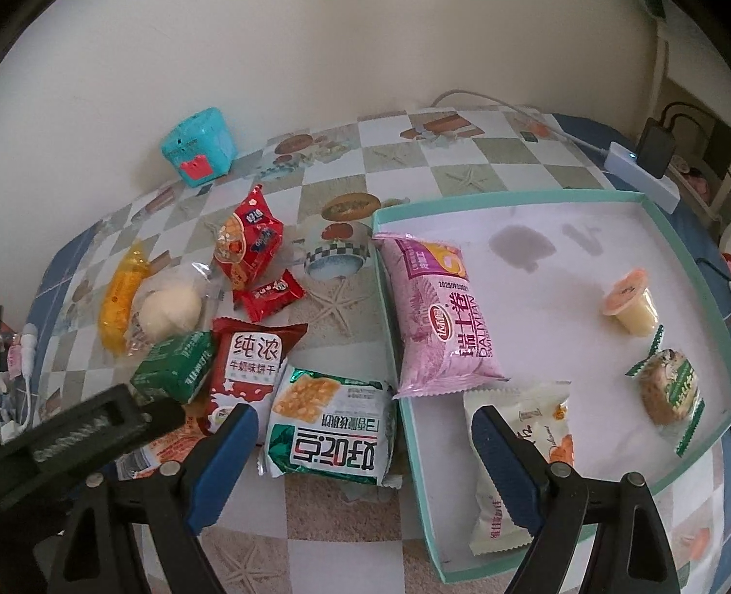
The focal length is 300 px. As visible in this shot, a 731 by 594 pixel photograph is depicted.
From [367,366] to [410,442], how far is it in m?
0.065

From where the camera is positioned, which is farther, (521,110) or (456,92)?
(456,92)

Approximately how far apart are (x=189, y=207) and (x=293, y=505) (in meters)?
0.363

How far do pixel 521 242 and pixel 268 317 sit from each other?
7.99 inches

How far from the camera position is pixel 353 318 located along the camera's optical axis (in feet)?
0.661

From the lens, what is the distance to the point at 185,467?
0.063 meters

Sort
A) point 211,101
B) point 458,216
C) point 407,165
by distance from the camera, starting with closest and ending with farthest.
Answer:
point 458,216 < point 407,165 < point 211,101

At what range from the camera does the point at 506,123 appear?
12.64 inches

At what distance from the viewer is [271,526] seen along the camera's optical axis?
131 mm

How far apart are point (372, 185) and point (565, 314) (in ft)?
0.672

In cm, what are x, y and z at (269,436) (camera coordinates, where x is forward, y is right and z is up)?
(13.7, -5.0, -7.1)

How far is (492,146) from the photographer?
0.296 m

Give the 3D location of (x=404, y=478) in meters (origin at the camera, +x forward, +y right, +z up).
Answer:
(0.141, 0.022, -0.098)

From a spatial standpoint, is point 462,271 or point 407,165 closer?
point 462,271

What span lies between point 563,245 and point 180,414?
29.8 centimetres

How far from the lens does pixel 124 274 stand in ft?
0.690

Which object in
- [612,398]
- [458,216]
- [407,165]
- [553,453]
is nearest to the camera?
[553,453]

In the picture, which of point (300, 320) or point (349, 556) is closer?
point (349, 556)

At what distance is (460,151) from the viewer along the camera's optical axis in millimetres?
294

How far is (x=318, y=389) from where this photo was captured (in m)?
0.152

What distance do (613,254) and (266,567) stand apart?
35.1 centimetres

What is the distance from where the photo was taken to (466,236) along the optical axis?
22.0 centimetres

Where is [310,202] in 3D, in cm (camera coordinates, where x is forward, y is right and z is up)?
(27.8, -5.3, 9.3)
